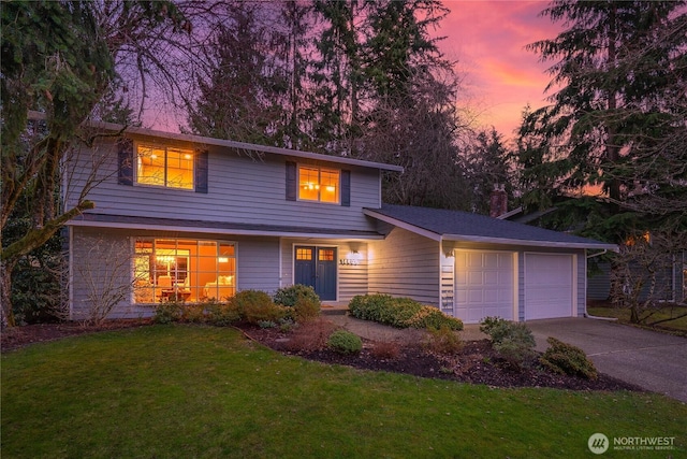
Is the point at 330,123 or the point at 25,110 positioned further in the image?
the point at 330,123

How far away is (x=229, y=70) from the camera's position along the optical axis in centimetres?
904

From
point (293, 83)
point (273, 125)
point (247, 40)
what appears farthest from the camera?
point (293, 83)

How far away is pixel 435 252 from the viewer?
1083 centimetres

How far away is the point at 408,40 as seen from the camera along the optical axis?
74.0ft

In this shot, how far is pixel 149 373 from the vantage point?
5512 mm

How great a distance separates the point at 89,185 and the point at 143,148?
184cm

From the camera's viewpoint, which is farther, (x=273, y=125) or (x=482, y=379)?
(x=273, y=125)

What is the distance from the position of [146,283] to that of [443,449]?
354 inches

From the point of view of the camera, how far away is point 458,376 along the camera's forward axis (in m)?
5.99

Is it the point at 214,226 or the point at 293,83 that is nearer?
the point at 214,226

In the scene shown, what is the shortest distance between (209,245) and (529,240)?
906 centimetres

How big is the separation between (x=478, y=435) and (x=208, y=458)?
2.68 meters

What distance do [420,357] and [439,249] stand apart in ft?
14.2

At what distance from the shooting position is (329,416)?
438cm

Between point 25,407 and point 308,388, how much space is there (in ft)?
10.4

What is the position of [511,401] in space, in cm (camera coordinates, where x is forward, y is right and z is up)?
(514, 215, -220)

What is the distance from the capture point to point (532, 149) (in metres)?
19.0

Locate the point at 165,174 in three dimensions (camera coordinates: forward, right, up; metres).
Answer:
(10.79, -4.78, 1.47)

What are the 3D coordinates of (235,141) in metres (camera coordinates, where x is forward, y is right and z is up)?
(10.19, -2.74, 2.23)

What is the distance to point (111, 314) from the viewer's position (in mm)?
9945

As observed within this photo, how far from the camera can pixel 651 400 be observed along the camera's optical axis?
561cm

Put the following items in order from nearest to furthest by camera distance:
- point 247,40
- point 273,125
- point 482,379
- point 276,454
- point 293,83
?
point 276,454 → point 482,379 → point 247,40 → point 273,125 → point 293,83
